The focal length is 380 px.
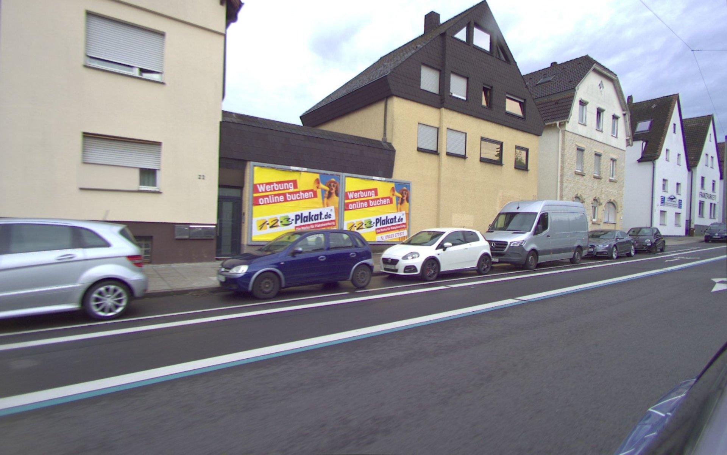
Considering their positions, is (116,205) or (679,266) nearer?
(116,205)

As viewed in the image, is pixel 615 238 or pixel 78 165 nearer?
pixel 78 165

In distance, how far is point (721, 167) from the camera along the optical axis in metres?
47.0

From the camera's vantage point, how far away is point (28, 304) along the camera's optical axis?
550cm

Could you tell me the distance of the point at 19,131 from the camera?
951 centimetres

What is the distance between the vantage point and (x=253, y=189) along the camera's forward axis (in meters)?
13.2

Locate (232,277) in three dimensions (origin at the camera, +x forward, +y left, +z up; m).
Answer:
(7.71, 2.59, -1.07)

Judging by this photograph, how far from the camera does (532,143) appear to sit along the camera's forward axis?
22.7 meters

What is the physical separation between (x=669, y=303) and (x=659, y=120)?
130 ft

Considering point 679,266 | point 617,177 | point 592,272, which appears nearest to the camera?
point 592,272

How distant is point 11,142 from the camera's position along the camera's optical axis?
9.41m

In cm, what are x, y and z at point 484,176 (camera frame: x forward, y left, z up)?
(2023, -679, 239)

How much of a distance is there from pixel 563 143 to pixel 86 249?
27.2 metres

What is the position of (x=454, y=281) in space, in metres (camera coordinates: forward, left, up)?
(10.29, -2.64, -1.54)

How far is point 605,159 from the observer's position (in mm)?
28511

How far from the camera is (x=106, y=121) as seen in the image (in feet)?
34.6

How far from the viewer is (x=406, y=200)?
1734 cm

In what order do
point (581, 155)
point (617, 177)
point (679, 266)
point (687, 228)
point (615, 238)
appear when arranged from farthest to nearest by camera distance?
point (687, 228) > point (617, 177) > point (581, 155) > point (615, 238) > point (679, 266)

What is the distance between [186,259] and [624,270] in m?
14.4

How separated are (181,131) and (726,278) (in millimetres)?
16605

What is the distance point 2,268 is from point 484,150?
19.8 meters

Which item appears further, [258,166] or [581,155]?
[581,155]

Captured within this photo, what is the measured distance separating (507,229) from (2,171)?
596 inches
